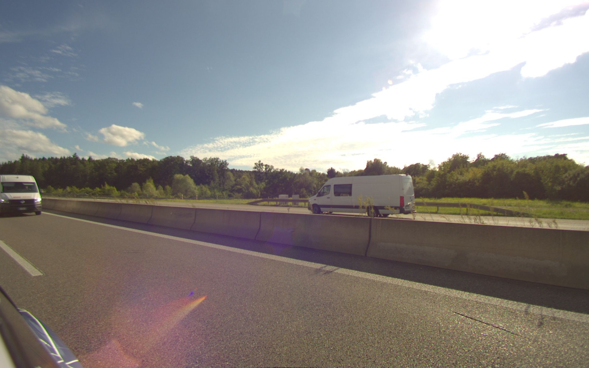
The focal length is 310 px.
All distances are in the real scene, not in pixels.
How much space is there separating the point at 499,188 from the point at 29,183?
49878 mm

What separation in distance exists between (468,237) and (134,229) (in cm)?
1094

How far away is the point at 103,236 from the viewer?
32.1 ft

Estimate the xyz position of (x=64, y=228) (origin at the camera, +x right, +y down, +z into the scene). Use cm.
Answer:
(-880, 175, 1196)

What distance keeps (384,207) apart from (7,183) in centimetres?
2435

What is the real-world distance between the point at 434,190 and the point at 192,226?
12.4m

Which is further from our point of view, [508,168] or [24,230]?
[508,168]

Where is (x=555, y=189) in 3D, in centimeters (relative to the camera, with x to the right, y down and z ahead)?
(3112, 76, 3586)

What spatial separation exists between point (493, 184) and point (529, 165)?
670 centimetres

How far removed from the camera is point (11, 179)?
806 inches

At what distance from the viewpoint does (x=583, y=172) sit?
32.4 meters

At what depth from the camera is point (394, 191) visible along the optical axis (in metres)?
17.7

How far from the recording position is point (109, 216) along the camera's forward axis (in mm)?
16449

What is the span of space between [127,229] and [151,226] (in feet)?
3.02

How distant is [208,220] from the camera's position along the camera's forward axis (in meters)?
10.7

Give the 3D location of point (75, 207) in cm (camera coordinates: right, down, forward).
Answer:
(-1475, 165, 2108)

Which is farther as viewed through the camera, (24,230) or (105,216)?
(105,216)

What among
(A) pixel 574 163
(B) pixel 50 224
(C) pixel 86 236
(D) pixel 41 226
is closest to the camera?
(C) pixel 86 236

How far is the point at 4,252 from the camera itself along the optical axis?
24.6 ft

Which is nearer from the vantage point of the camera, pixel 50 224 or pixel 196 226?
pixel 196 226

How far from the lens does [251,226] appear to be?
29.9 feet

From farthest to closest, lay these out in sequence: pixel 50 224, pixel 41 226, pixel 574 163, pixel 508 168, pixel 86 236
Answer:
1. pixel 508 168
2. pixel 574 163
3. pixel 50 224
4. pixel 41 226
5. pixel 86 236

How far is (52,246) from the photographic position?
819 cm
